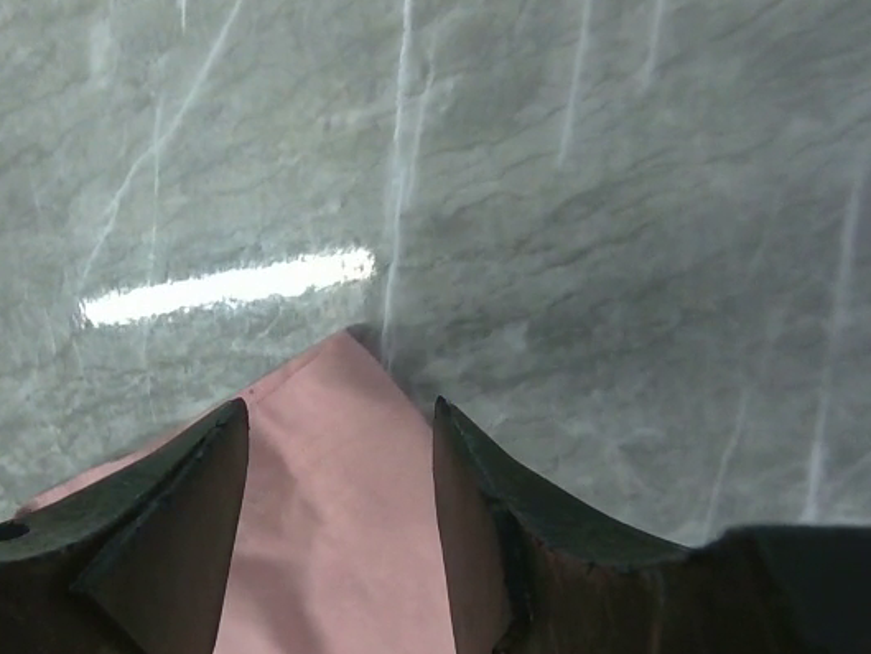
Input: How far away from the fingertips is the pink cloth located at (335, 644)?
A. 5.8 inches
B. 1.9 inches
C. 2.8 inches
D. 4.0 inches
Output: D.
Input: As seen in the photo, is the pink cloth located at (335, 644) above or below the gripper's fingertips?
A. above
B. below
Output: B.
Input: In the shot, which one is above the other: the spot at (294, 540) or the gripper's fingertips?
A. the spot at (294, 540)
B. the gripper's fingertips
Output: B.
